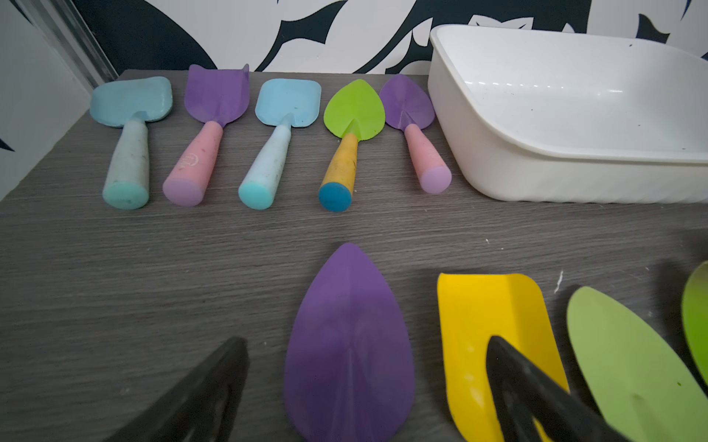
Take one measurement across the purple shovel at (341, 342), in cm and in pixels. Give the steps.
Real size ≈ 7.0 cm
Edge pixels: (289, 342), (409, 342)
Size in the image = 409 - 289 = 120 px
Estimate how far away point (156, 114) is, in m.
0.260
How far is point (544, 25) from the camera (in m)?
0.413
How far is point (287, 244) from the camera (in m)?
0.189
